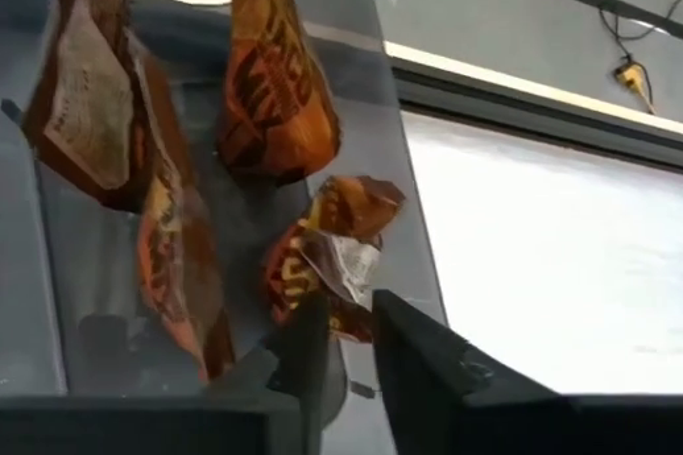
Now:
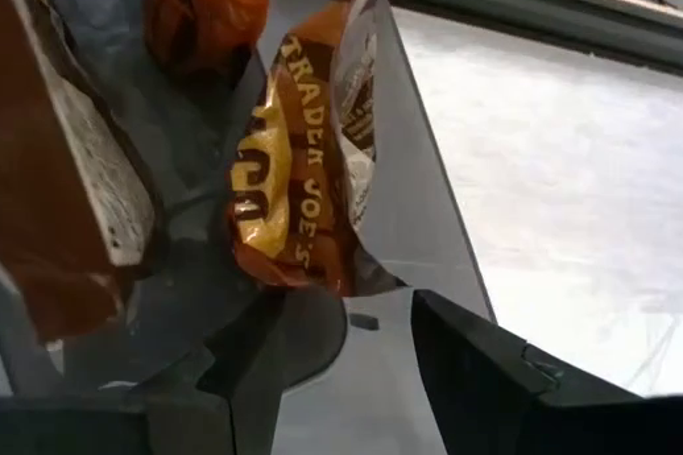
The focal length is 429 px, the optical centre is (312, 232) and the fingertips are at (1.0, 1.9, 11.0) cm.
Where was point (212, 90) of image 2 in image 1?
[260, 182]
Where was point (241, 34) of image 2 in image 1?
[300, 164]
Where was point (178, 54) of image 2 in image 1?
[243, 161]
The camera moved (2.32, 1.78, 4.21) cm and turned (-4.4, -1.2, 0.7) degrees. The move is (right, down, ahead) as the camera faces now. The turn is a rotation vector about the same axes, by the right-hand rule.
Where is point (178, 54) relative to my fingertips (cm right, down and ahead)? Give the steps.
Same point in image 1: (243, 161)
Lens distortion: small
Without the rotation = (243, 161) rotated by (4.4, 1.2, -0.7) degrees = (250, 128)
Parallax in y = 128 - 54 = 74 px
Pixels from centre = 128 - 232 = -104 px
Depth = (focal length * move down - pixels from centre * move ahead) / parallax = (429 * 1.78 - (-104) * 4.21) / 74 = (763.62 - (-437.84)) / 74 = 1201.46 / 74 = 16.2 cm
Right of the camera = (x - centre x) * depth / focal length = (178 - 312) * 16.2 / 429 = -5.1 cm
Down from the camera = (y - centre y) * depth / focal length = (54 - 232) * 16.2 / 429 = -6.7 cm
From the fingertips = (right, down, depth) - fingertips = (-5.1, -6.7, 16.2) - (1.0, 1.9, 11.0) = (-6.1, -8.6, 5.2) cm
If I closed now, would that point be between the fingertips? no
